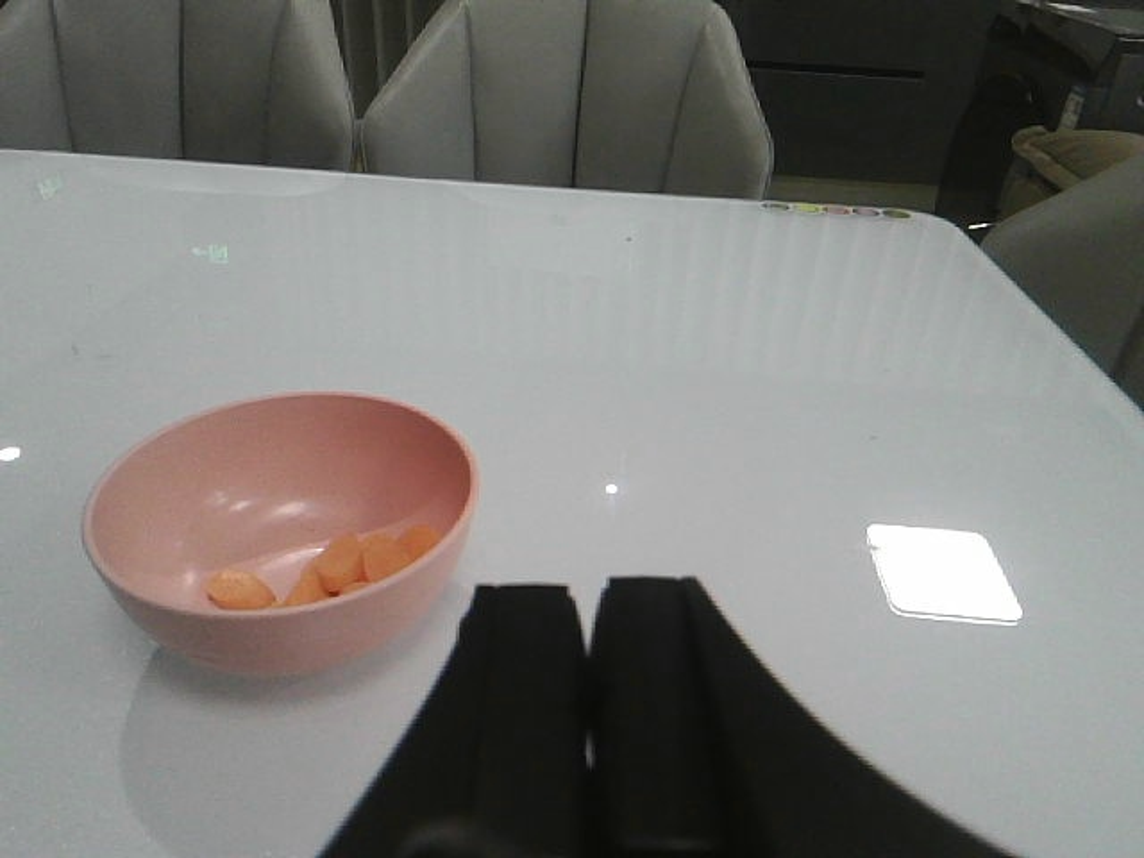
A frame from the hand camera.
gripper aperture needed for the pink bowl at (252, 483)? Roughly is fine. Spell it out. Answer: twelve centimetres
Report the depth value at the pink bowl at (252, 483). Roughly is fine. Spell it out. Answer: thirty-seven centimetres
